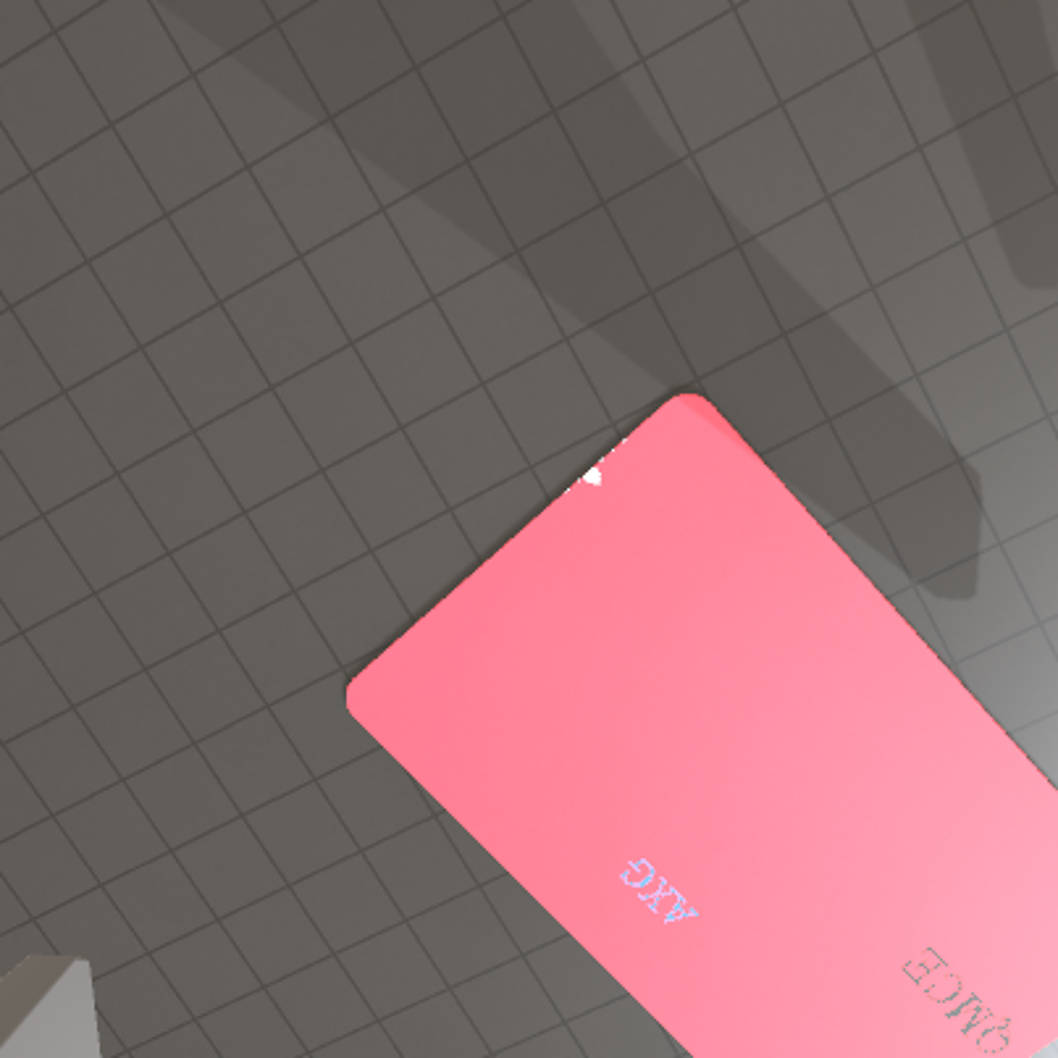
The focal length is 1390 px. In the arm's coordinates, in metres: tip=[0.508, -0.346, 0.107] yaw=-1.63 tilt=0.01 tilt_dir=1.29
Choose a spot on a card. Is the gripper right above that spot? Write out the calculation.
Card: at (760, 796)
Spot straight below the gripper: (771, 765)
Offset right in the picture ≈ -0.001 m
Offset up in the picture ≈ -0.004 m
Picture right, in the arm's axes = (cos(yaw), sin(yaw)) = (cos(-1.63), sin(-1.63)) = (-0.059, -0.998)
Picture up, in the arm's axes = (-sin(yaw), cos(yaw)) = (0.998, -0.059)
Move = offset right · picture right + offset up · picture up = -0.001 · (-0.059, -0.998) + (-0.004) · (0.998, -0.059) = (-0.004, 0.001) m
Target = tip + move = (0.508, -0.346) + (-0.004, 0.001) = (0.504, -0.345) m
Length of the move = √((-0.004)² + 0.001²) = 0.004 m
Lined up (within 0.02 m)? 0.004 < 0.02, so yes
